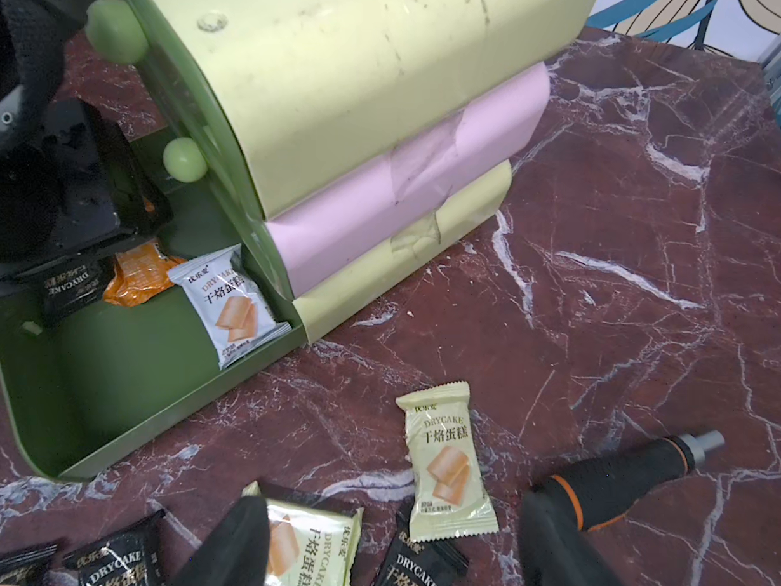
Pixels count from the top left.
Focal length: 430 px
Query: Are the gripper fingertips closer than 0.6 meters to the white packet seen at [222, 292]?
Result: yes
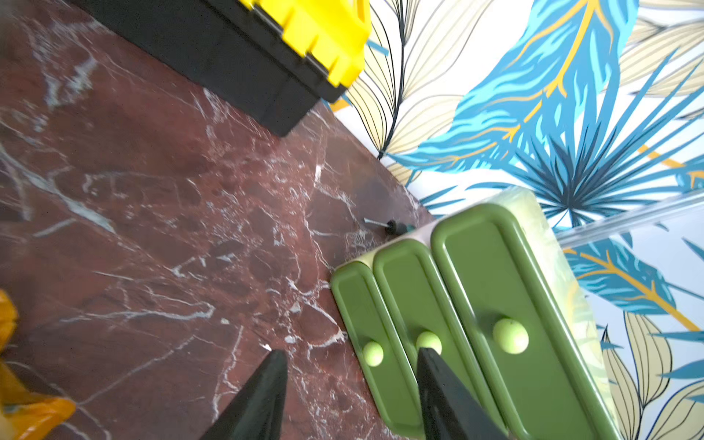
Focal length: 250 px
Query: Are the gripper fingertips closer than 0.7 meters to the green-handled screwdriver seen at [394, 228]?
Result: yes
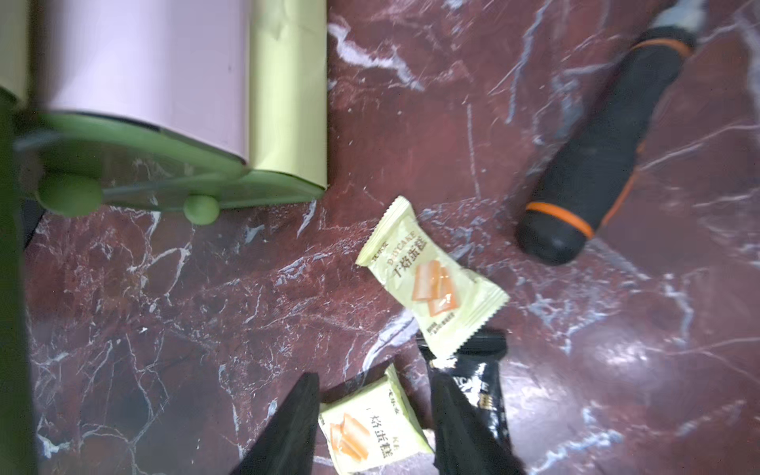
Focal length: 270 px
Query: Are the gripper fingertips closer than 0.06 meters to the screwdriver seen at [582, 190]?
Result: no
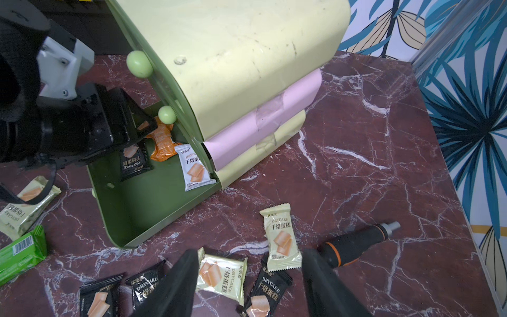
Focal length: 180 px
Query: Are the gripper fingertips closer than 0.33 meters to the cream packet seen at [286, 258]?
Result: yes
